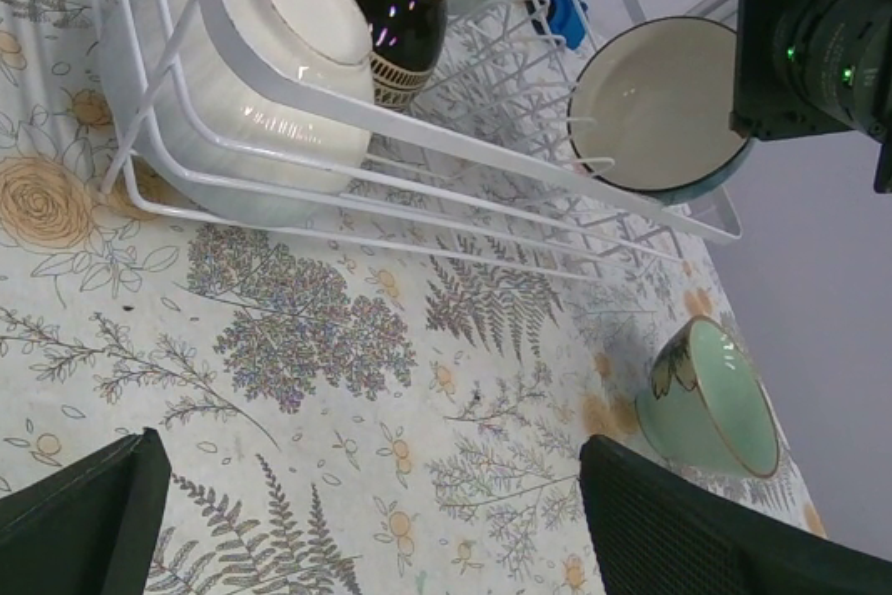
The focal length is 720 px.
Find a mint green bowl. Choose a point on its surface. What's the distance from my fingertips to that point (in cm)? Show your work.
Where the fingertips would meet: pixel (367, 442), depth ~ 14.9 cm
Mint green bowl: pixel (705, 415), depth ~ 46.2 cm
Forward = object depth - fingertip depth = 46.2 - 14.9 = 31.3 cm
Right of the fingertips ~ 21.4 cm
Down from the fingertips ~ 2.2 cm
Straight-line distance = sqrt(forward**2 + right**2 + down**2) = sqrt(31.3**2 + 21.4**2 + 2.2**2) = 38.0 cm
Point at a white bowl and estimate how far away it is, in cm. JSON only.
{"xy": [298, 17], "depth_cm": 26.0}
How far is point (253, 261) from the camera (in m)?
0.326
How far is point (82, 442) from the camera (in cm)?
24.1
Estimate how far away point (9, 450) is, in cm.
22.4
